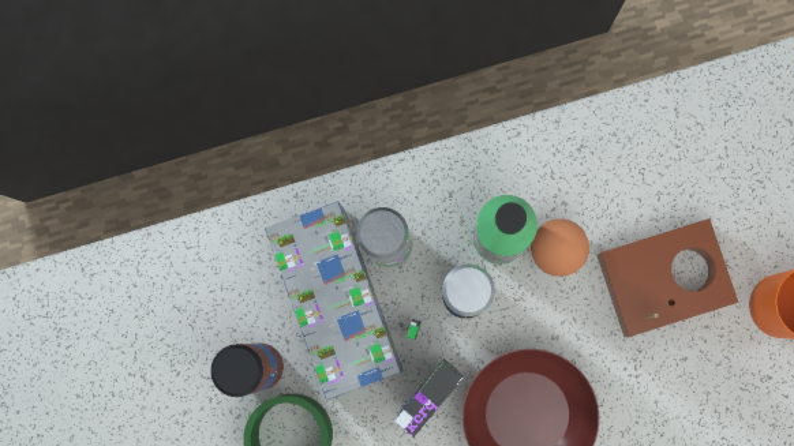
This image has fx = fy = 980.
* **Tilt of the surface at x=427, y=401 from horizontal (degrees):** 0
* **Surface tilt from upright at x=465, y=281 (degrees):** 90
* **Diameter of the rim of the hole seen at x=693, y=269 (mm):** 49
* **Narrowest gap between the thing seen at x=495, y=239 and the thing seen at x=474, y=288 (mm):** 20
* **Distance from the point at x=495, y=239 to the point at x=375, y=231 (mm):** 122
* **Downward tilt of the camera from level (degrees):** 83
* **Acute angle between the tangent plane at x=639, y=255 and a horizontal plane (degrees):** 0
